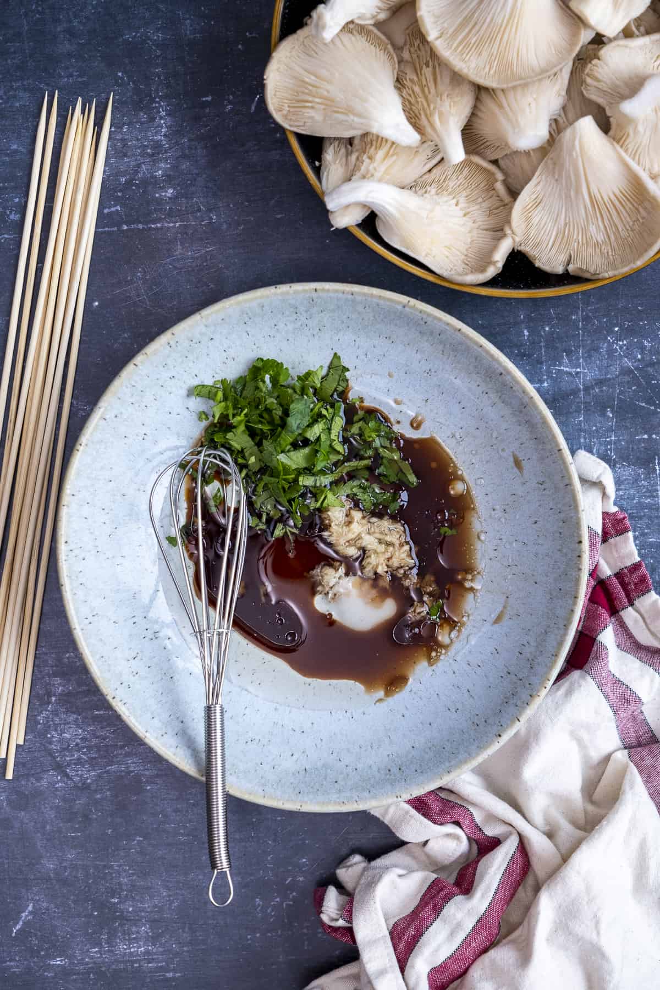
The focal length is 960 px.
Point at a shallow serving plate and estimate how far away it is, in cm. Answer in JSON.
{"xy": [263, 687], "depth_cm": 41.5}
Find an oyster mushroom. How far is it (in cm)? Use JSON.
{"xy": [443, 218], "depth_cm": 37.4}
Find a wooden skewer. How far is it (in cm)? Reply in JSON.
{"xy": [49, 523], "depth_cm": 41.7}
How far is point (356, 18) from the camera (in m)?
0.347
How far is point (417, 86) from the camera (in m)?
0.357
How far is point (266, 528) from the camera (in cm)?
41.0
